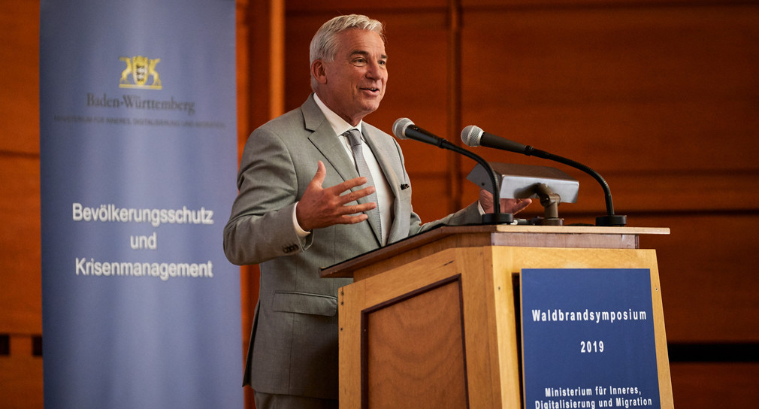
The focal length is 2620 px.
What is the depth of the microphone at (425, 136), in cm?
634.6
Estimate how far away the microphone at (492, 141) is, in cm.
638.6
